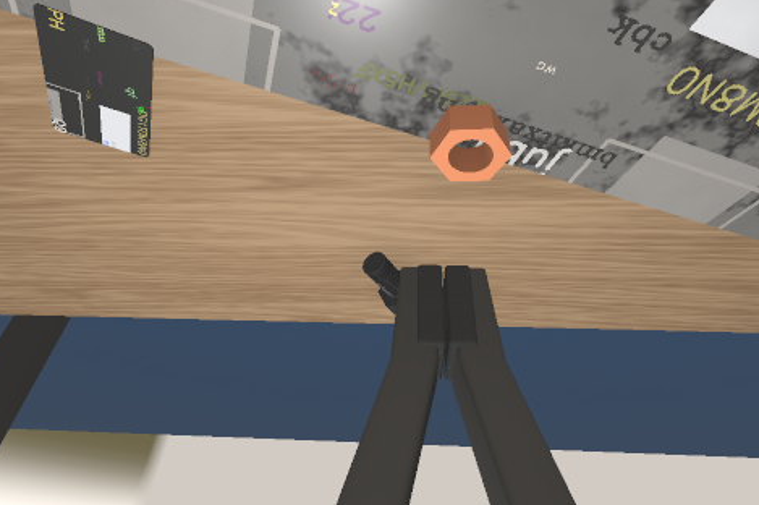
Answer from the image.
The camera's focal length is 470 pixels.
Input: Is the nut at (473, 157) located on the left relative to the gripper in this image? (yes/no)
Output: No
Input: Gripper needs to go left or right to reach the bolt at (384, 277)?
Output: Left
Input: how much left or right till im lined up with the card at (96, 81)
Output: 179 millimetres to the left
Input: Quick one: lateral offset from the jaws to the surface at (557, 277)?
Output: 113 millimetres to the right
